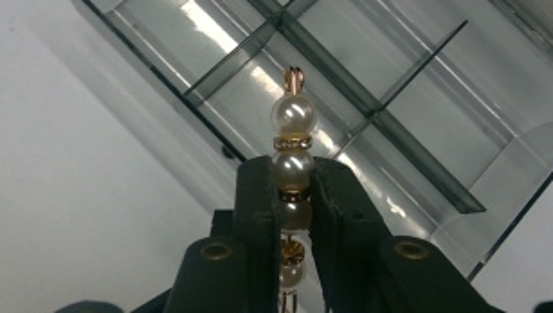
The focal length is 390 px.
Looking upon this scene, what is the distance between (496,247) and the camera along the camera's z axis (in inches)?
5.47

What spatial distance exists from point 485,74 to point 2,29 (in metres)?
0.229

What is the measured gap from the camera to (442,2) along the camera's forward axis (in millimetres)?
200

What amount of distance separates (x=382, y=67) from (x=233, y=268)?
0.507ft

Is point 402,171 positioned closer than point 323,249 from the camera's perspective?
No

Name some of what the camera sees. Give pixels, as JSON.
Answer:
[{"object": "clear compartment box", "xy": [525, 121]}]

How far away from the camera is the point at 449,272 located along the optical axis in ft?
0.213

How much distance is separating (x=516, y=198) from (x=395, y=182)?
0.154 feet

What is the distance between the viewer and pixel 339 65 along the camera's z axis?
0.604 ft

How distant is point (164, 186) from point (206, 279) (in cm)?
11.1

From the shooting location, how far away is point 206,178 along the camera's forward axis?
171 millimetres

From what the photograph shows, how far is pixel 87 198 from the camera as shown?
161 mm

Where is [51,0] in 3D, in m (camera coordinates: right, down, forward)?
(-0.104, -0.072, 0.176)

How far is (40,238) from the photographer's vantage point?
0.509 feet

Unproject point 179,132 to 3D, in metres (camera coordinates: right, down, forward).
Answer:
(-0.043, -0.011, 0.173)

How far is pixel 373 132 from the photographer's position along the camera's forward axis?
18.4 cm

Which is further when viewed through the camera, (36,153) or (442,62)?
(442,62)

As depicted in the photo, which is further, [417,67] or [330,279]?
[417,67]
